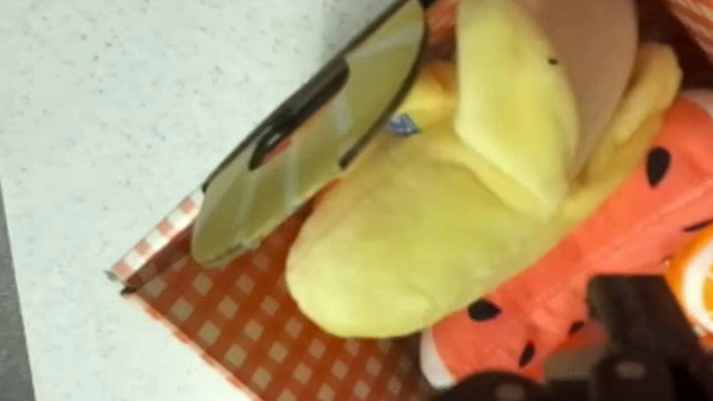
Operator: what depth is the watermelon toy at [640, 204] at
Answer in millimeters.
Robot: 241mm
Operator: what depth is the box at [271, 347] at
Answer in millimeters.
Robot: 272mm
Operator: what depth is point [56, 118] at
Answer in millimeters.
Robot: 354mm
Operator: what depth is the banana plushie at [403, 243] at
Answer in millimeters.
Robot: 221mm
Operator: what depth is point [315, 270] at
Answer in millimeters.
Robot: 233mm
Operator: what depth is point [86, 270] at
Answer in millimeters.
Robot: 392mm
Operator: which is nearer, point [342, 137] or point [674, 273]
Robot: point [342, 137]
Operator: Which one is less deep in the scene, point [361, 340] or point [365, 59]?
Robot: point [365, 59]
